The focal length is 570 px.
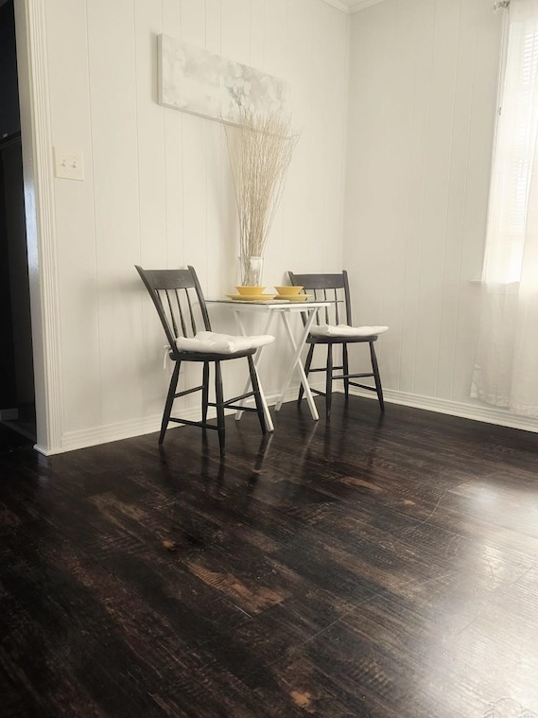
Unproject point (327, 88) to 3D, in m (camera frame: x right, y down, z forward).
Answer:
(0.40, -1.84, 3.83)

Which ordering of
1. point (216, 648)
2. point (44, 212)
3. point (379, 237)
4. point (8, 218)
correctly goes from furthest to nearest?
point (379, 237)
point (8, 218)
point (44, 212)
point (216, 648)

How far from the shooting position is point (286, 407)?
12.1ft

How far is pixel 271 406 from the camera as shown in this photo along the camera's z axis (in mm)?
3644

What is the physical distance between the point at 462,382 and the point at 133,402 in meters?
1.98

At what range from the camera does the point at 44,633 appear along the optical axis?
4.54 ft

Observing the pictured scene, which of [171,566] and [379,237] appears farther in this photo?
[379,237]

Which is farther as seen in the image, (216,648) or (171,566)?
(171,566)

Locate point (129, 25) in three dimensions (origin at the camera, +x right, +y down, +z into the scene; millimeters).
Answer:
(-685, -1634, 2763)

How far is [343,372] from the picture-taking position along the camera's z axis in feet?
12.5

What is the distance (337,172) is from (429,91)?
31.0 inches

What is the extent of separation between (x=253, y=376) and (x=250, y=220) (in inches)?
38.0

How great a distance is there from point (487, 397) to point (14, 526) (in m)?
2.60

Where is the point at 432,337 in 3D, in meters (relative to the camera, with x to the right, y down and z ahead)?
(1.05, -0.14, 3.64)

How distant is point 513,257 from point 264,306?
1.46 metres

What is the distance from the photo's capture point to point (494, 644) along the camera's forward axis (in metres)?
1.37

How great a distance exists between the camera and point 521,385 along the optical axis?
124 inches

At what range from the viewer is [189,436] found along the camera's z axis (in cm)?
301

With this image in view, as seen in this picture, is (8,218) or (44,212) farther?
(8,218)

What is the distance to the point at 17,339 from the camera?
334cm

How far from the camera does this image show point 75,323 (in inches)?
108

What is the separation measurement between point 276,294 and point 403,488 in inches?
62.6

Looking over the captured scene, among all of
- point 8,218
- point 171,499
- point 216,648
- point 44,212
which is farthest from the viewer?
point 8,218
